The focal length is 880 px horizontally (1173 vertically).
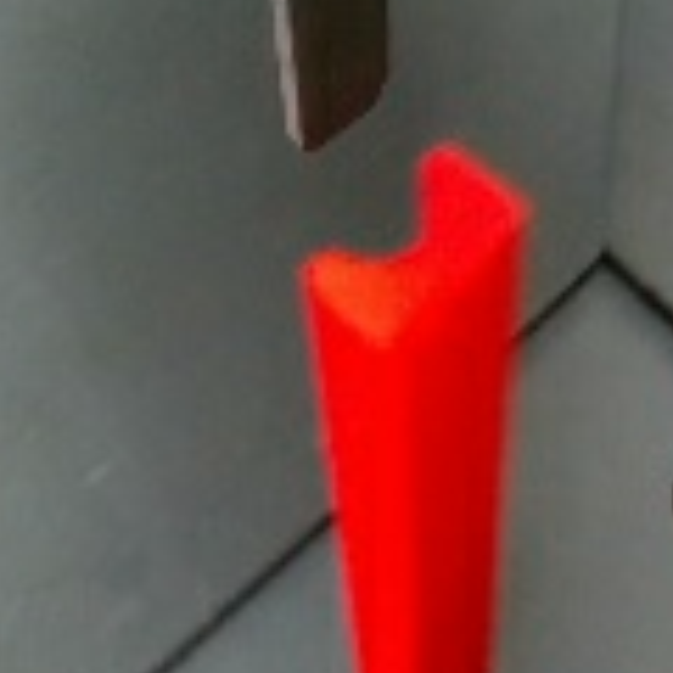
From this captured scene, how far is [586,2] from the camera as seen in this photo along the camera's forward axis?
0.361 metres

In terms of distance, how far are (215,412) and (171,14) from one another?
0.314 ft

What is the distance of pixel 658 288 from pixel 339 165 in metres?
0.137

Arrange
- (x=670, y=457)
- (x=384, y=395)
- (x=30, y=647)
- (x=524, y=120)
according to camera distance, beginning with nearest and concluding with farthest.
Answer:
1. (x=384, y=395)
2. (x=30, y=647)
3. (x=670, y=457)
4. (x=524, y=120)

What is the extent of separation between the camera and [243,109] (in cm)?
30.3

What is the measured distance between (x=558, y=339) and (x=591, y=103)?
0.247 ft

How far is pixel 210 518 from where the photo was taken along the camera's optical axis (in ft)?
0.962

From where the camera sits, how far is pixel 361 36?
0.450ft

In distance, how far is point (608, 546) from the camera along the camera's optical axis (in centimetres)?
30.0

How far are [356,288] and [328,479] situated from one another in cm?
15.5

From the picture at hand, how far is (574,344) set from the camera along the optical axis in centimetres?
35.0

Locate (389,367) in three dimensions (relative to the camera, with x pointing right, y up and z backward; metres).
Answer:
(0.010, -0.004, -0.159)

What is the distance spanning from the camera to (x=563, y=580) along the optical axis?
294mm

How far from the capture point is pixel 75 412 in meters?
0.279

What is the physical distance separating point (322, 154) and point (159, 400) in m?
0.085

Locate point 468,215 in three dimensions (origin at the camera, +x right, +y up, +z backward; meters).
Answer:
(0.026, 0.017, -0.170)

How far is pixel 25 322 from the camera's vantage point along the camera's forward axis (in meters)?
0.274

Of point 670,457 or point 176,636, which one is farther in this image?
point 670,457

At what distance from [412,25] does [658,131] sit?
10.9 cm

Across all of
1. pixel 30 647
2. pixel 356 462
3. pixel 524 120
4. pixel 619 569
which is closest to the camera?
pixel 356 462

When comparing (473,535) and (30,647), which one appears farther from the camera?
(30,647)

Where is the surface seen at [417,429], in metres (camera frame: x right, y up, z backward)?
(0.016, -0.014, -0.172)

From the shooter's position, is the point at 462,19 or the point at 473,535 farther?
the point at 462,19
